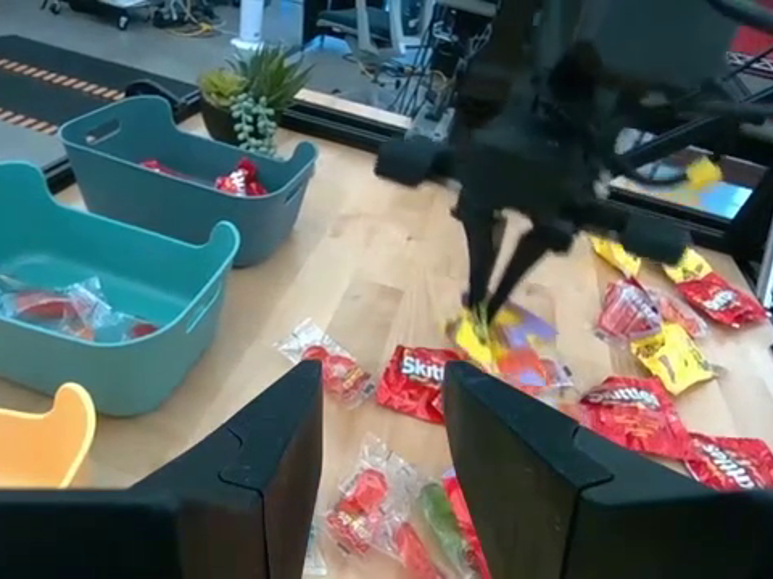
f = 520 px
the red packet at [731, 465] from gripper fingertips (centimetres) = 37.2
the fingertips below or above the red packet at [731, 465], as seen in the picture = above
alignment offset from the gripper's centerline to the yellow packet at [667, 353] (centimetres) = right 26.5 / down 14.2
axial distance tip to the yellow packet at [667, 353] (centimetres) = 30.3
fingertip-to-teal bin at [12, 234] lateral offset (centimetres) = left 26.5
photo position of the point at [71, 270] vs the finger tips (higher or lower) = higher
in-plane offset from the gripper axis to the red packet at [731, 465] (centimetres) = right 25.8 / down 17.8
